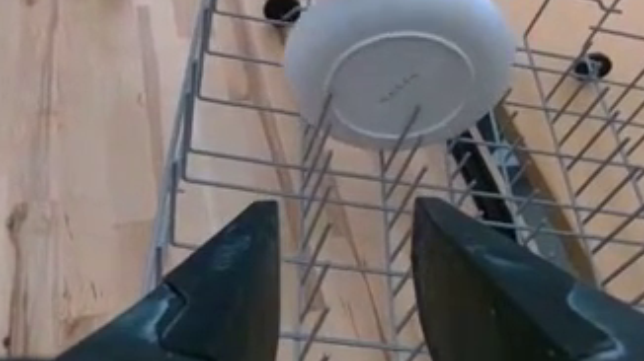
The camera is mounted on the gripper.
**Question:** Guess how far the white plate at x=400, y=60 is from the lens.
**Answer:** 51.1 centimetres

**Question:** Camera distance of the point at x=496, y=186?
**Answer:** 67.5 centimetres

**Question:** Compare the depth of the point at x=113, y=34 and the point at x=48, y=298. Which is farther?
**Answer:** the point at x=113, y=34

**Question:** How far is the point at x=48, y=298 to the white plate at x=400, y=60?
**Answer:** 34.4 centimetres

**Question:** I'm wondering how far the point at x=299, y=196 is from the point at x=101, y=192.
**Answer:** 18.6 centimetres

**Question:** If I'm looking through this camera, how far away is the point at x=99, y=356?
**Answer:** 5.9 centimetres

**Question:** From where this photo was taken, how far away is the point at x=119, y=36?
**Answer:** 70.2 centimetres

